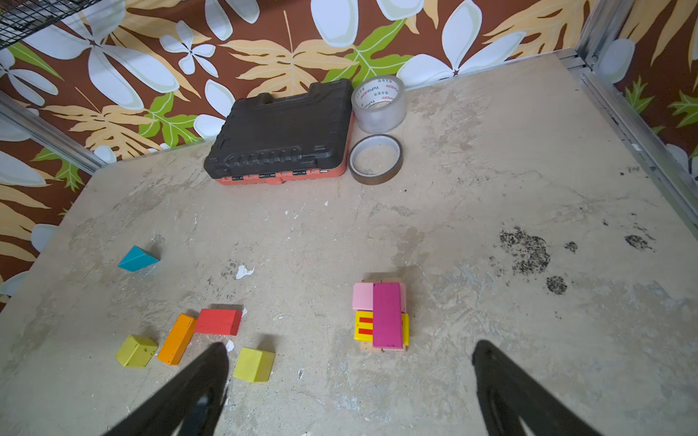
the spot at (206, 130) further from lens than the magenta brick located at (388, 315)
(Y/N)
Y
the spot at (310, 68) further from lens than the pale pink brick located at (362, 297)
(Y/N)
Y
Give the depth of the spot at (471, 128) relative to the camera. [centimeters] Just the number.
39.8
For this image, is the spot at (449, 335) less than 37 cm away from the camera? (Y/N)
Y
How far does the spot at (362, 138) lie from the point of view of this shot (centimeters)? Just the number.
43.1
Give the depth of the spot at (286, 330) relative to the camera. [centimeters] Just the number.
32.1
